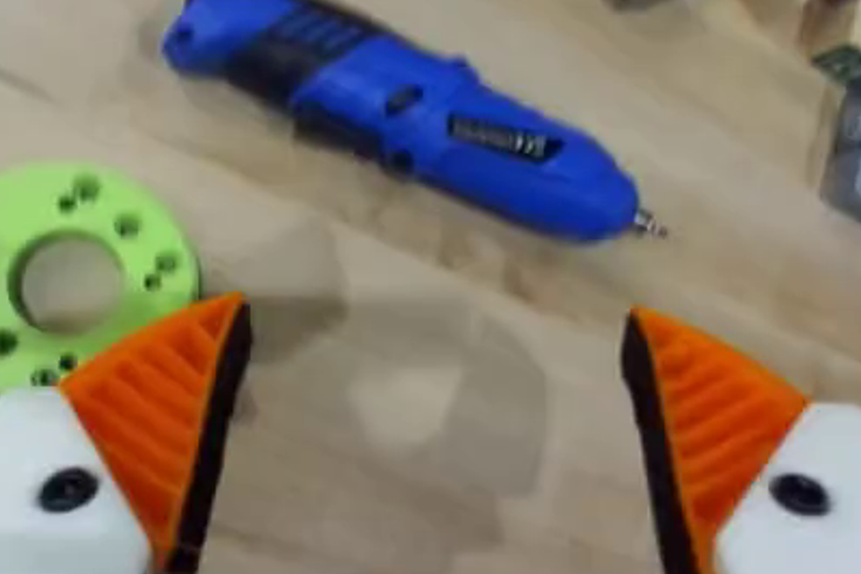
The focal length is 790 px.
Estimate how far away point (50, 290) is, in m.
0.29
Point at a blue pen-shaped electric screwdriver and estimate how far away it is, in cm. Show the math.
Pixel: (385, 98)
Opposite edges: (184, 9), (640, 210)
Apparent size = √((640 - 184)² + (210 - 9)²) = 498 px
Physical size ≈ 19.8 cm
Depth = focal length · physical size / apparent size = 790 · 19.8 / 498 = 31.4 cm
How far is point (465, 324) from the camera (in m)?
0.35
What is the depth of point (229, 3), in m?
0.29
